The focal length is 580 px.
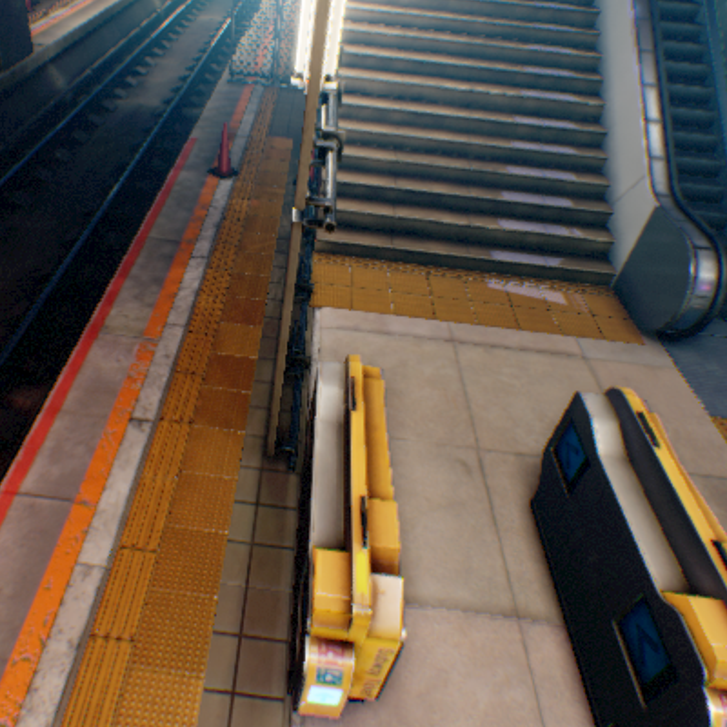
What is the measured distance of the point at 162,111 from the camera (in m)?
13.2

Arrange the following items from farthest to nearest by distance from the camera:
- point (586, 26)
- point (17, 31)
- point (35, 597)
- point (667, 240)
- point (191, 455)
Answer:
1. point (17, 31)
2. point (586, 26)
3. point (667, 240)
4. point (191, 455)
5. point (35, 597)

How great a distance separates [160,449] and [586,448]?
341cm

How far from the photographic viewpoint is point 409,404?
6.04m

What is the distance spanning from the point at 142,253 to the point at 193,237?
2.55 ft

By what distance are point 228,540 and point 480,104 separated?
708cm

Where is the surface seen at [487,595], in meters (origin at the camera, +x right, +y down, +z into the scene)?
(0.87, 1.67, 4.79)

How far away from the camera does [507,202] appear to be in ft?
26.8

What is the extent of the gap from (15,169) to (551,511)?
33.9 ft

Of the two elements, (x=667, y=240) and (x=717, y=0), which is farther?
(x=717, y=0)

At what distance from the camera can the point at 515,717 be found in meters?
4.24

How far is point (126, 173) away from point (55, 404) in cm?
667

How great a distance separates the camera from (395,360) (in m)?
6.47

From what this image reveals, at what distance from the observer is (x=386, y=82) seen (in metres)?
8.21

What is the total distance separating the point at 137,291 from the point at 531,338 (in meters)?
4.68

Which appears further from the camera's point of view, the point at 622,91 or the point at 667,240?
the point at 622,91

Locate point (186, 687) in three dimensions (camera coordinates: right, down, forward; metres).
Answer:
(-1.17, 2.04, 3.89)

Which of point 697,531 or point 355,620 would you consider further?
point 697,531

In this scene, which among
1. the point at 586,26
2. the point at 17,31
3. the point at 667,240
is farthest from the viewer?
the point at 17,31

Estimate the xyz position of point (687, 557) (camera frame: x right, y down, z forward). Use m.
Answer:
(1.82, 1.07, 3.85)

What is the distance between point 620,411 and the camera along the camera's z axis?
15.0 feet

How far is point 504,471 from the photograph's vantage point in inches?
223

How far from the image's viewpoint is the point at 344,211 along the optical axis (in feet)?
25.4
